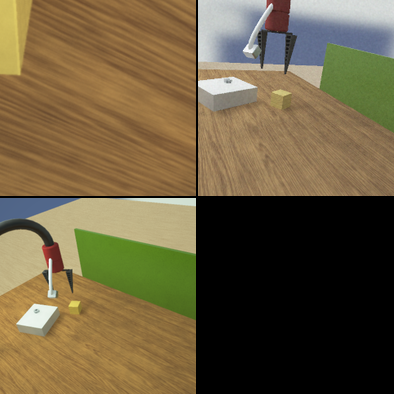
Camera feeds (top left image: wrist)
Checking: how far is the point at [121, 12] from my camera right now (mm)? It's 211 mm away.
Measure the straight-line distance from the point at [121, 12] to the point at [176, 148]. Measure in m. They're about 0.094 m apart.
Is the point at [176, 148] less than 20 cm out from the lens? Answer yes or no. No
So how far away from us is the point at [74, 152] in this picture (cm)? Roughly 27.8 cm from the viewpoint.
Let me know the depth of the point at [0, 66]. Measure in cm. Approximately 16.6 cm.
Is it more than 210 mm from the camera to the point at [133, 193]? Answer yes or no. Yes
